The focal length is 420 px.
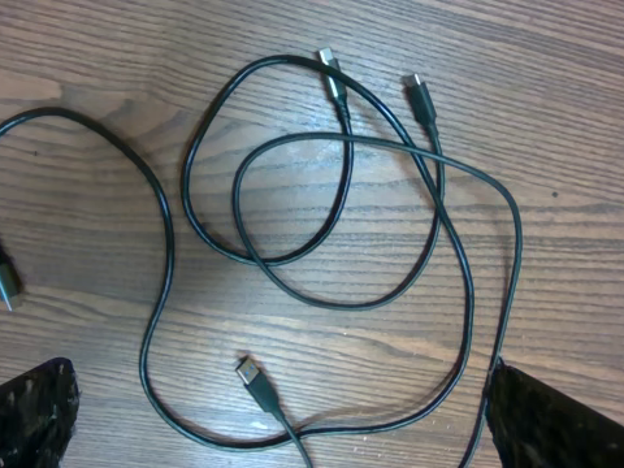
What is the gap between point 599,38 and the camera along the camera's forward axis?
279 millimetres

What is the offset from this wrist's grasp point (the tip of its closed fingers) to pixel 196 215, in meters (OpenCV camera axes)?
(-0.065, -0.046, 0.163)

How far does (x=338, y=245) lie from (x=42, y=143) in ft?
0.62

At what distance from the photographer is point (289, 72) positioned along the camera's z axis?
0.25 meters

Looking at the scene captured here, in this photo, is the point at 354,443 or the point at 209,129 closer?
the point at 209,129

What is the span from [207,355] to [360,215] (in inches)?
5.44

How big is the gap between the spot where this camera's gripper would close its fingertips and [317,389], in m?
0.22

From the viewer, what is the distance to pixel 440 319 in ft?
0.99

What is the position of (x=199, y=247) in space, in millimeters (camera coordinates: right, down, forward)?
(-71, 9, 263)

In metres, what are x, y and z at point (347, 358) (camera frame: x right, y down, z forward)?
(0.025, 0.087, 0.298)

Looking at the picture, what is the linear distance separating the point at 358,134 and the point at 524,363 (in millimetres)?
214

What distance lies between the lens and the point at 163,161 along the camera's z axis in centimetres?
24.8

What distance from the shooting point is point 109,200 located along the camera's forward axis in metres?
0.25

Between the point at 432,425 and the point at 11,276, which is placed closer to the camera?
the point at 11,276

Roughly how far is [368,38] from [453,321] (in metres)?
0.20

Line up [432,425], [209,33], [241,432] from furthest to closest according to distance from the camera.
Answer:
1. [432,425]
2. [241,432]
3. [209,33]

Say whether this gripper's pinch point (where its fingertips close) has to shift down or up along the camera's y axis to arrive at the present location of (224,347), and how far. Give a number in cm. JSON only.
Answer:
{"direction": "down", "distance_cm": 4.2}

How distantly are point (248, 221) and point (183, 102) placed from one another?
81mm

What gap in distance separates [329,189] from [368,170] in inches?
1.08

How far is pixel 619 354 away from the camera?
0.34m

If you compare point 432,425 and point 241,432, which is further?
point 432,425

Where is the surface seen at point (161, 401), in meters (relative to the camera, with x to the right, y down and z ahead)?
(-0.102, 0.114, 0.281)

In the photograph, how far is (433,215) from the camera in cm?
28.5

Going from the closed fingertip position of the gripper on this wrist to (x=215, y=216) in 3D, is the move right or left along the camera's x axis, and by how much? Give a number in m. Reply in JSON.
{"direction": "left", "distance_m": 0.054}

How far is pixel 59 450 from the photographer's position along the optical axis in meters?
0.09

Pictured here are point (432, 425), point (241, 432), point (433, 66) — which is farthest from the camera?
point (432, 425)

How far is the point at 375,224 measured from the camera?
0.917ft
